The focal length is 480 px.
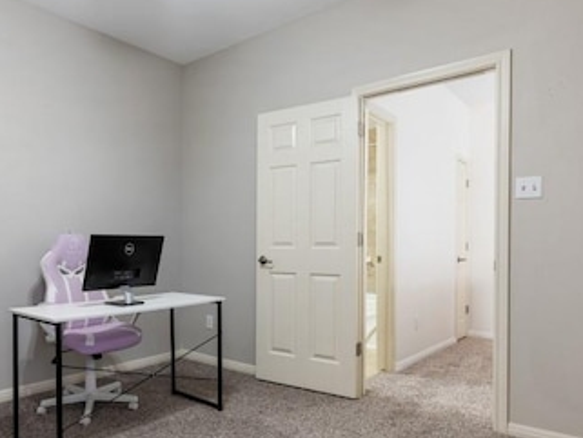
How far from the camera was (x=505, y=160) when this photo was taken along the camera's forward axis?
307 centimetres

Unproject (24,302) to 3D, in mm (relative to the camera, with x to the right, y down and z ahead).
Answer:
(-1897, 593, 3077)

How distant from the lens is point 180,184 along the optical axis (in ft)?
14.8

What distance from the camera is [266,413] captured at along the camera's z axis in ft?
10.0

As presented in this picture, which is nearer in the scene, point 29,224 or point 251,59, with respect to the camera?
point 29,224

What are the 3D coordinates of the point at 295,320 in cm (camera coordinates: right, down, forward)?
(-1, 78, 374)

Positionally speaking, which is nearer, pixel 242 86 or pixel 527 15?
pixel 527 15

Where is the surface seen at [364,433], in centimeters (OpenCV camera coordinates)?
(38, 123, 286)

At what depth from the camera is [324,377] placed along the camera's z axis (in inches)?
142

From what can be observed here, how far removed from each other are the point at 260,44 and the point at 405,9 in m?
1.17

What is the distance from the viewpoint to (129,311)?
254 centimetres

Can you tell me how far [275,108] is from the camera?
3.97m

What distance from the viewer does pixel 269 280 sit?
388 cm

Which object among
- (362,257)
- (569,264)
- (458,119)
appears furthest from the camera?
(458,119)

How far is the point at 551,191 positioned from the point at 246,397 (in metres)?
2.21

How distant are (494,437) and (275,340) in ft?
5.04

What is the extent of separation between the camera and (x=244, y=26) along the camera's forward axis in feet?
12.8

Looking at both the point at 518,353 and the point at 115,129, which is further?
the point at 115,129

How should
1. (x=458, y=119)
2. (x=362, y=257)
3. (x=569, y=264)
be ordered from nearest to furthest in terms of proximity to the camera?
(x=569, y=264) < (x=362, y=257) < (x=458, y=119)

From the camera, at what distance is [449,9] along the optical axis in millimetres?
3294

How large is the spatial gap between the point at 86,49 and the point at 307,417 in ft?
10.3

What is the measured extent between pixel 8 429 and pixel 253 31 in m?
3.40

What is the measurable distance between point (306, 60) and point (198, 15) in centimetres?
88
